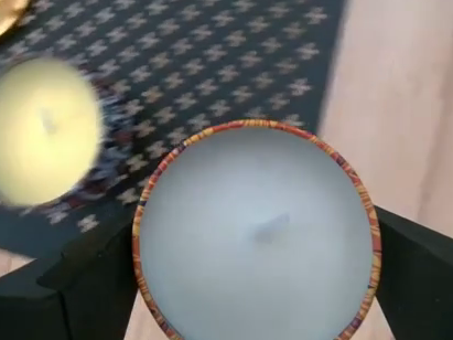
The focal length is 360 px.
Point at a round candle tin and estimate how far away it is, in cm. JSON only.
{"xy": [257, 234], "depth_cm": 8.3}
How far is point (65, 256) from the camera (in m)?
0.07
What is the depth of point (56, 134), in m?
0.13
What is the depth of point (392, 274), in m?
0.09
